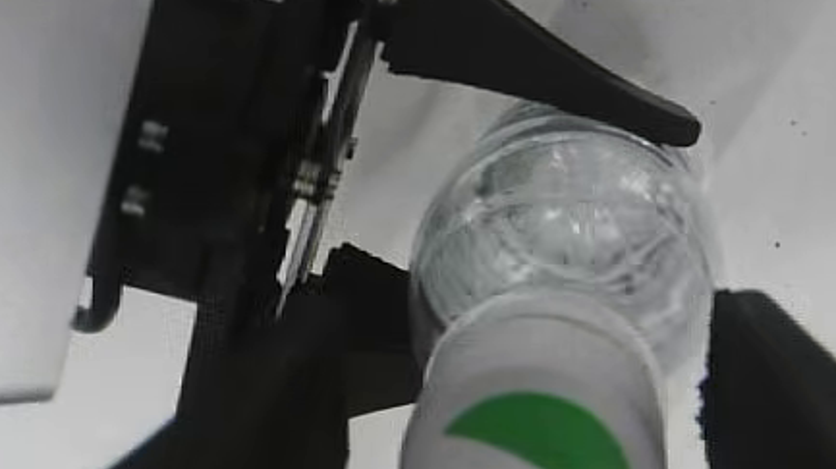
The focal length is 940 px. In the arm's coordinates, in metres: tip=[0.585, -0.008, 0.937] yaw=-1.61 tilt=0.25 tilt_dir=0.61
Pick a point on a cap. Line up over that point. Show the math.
Cap: at (528, 456)
Spot straight below the gripper: (528, 366)
Gap right in the picture ≈ 0.002 m
Gap up in the picture ≈ -0.002 m
Picture right, in the arm's axes = (cos(yaw), sin(yaw)) = (cos(-1.61), sin(-1.61)) = (-0.039, -0.999)
Picture up, in the arm's axes = (-sin(yaw), cos(yaw)) = (0.999, -0.039)
Move = gap right × picture right + gap up × picture up = 0.002 × (-0.039, -0.999) + (-0.002) × (0.999, -0.039) = (-0.002, -0.002) m
Goal = tip + move = (0.585, -0.008) + (-0.002, -0.002) = (0.583, -0.010) m
Length of the move = √((-0.002)² + (-0.002)²) = 0.003 m
Already lined up (within 0.02 m)? 0.003 < 0.02, so yes
